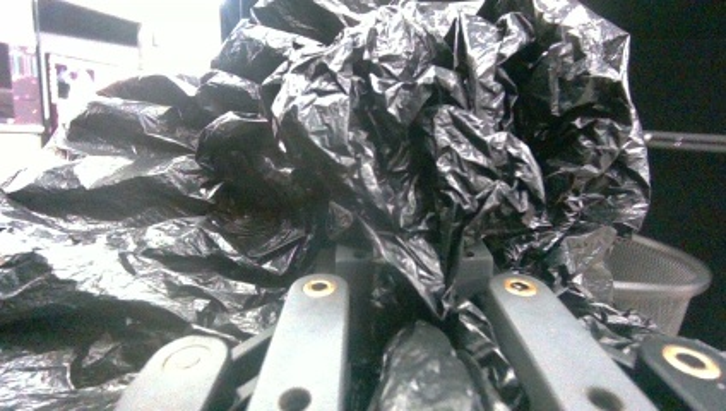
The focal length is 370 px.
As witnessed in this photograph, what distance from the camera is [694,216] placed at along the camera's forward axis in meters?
0.993

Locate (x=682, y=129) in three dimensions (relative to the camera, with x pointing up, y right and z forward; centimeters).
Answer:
(21.1, 87.7, 101.3)

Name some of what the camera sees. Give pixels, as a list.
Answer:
- bag (411, 129)

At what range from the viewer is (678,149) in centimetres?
100.1

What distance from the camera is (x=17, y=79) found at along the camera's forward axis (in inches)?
52.37

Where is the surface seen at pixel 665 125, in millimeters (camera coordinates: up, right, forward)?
(225, 848, 1035)

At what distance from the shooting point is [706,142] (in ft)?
3.184

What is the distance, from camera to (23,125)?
53.66 inches

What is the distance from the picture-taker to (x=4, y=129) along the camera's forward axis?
1321 millimetres

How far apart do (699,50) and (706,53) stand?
0.058 ft

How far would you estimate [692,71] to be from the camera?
990 millimetres

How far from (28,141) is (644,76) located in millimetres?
2085

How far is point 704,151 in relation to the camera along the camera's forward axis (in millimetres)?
970
